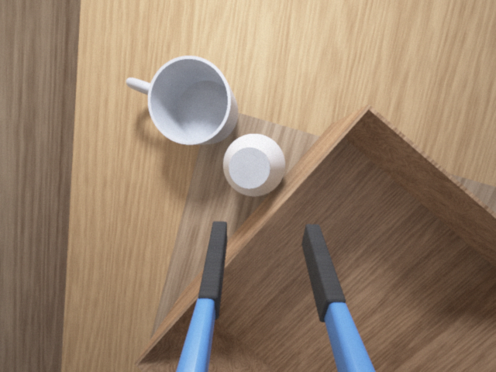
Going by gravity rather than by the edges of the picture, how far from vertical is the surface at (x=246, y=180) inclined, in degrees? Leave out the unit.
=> 90
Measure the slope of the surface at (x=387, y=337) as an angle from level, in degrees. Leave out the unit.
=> 0
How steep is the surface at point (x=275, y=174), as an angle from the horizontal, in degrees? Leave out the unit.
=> 60
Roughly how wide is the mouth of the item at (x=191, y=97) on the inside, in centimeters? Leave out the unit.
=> 8
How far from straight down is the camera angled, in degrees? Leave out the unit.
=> 10
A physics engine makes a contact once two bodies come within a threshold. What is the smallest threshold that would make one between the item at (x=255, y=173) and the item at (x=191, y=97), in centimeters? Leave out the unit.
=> 2
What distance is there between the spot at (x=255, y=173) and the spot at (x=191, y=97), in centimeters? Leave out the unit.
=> 16
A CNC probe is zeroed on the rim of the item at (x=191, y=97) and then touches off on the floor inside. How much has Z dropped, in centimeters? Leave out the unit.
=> 6
